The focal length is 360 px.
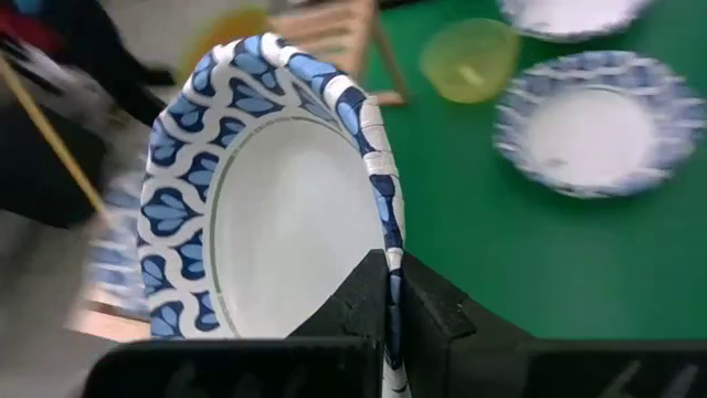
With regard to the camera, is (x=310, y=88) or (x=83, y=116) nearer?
(x=310, y=88)

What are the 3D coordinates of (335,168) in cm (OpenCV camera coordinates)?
(-0.9, -1.5, 15.9)

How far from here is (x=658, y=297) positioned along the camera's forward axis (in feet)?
1.06

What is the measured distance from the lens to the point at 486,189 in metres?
0.43

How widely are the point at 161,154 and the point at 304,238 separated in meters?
0.09

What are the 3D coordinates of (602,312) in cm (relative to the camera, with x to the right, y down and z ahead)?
(23.3, 10.4, 33.5)

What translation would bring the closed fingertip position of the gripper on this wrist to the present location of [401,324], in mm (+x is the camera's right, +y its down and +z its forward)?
(1, 11, -20)

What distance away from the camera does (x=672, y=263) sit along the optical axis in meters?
0.33

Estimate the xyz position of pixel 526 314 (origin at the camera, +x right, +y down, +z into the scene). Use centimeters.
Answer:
(17.1, 11.3, 35.8)

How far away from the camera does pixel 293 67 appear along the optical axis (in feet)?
0.42

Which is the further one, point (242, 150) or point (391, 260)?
point (242, 150)

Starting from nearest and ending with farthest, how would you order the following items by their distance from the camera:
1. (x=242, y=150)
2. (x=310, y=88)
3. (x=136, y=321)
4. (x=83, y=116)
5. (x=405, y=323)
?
(x=405, y=323)
(x=310, y=88)
(x=242, y=150)
(x=136, y=321)
(x=83, y=116)

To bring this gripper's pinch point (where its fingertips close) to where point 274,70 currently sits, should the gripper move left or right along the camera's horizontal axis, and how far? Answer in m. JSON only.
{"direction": "left", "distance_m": 0.043}

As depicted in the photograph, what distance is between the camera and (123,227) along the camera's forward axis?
12.95 inches

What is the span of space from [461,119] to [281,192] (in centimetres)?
36.5

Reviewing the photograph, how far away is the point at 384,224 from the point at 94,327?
37.0cm

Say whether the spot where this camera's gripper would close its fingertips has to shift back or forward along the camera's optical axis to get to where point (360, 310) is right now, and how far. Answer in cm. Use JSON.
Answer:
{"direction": "back", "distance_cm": 4.1}

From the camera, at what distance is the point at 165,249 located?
0.19 meters

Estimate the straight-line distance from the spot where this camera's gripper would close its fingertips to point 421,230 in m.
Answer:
0.34

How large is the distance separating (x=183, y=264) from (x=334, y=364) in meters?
0.18

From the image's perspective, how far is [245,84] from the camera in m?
0.16

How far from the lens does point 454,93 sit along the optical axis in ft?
1.58

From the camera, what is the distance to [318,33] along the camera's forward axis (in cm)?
40.3

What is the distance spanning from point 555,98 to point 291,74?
0.40 meters

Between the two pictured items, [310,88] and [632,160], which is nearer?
[310,88]

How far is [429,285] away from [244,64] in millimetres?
121

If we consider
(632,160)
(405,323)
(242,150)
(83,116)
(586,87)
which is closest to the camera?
(405,323)
